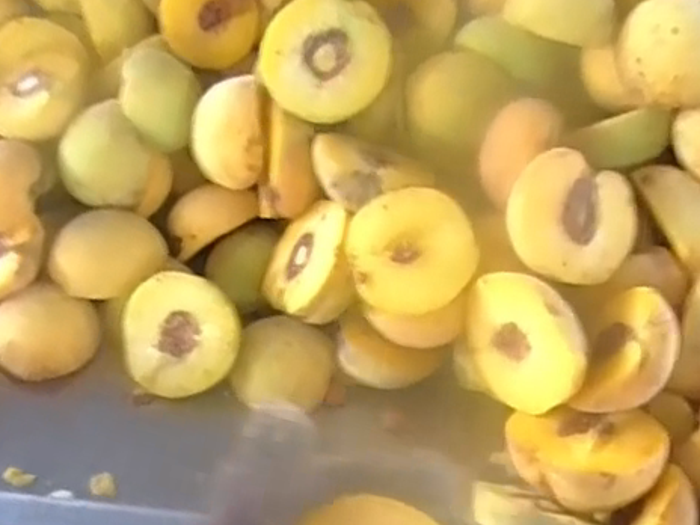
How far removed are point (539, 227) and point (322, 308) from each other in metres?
0.127

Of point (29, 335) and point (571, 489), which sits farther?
point (29, 335)

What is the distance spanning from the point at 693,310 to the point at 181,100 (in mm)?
315

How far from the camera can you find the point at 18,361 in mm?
503

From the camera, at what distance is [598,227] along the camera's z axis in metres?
0.458

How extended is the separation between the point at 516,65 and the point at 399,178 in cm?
10.9

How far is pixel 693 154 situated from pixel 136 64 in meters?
0.319

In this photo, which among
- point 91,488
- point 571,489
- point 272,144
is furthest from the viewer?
point 272,144

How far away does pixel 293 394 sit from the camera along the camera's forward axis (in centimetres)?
50.5

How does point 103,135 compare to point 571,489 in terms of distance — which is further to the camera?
point 103,135

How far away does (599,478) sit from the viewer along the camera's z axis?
1.324 ft

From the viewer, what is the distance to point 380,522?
0.298m

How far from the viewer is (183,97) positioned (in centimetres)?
54.1

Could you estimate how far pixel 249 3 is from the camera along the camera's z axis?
23.13 inches

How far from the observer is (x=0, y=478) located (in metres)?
0.468

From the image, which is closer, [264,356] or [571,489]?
[571,489]

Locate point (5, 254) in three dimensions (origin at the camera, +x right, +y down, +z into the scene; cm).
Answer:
(-20.2, -0.5, 51.7)

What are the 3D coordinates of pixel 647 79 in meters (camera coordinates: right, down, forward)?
(0.156, -0.096, 0.470)

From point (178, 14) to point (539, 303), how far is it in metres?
0.310

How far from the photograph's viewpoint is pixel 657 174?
49.0cm

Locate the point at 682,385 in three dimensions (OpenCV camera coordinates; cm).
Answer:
(16.2, 6.0, 43.4)

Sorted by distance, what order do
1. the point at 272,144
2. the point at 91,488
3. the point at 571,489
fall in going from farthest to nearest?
the point at 272,144
the point at 91,488
the point at 571,489

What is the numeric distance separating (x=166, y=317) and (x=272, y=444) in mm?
236
